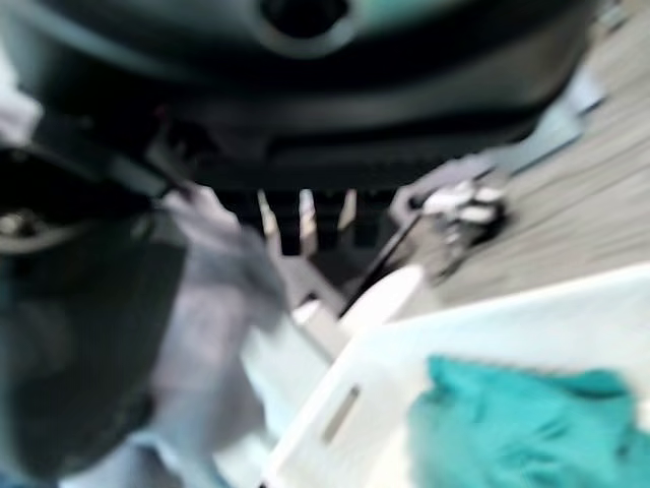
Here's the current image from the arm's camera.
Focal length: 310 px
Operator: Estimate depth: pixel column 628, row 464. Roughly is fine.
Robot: about 8 inches
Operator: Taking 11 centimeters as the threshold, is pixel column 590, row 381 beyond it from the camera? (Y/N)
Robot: Y
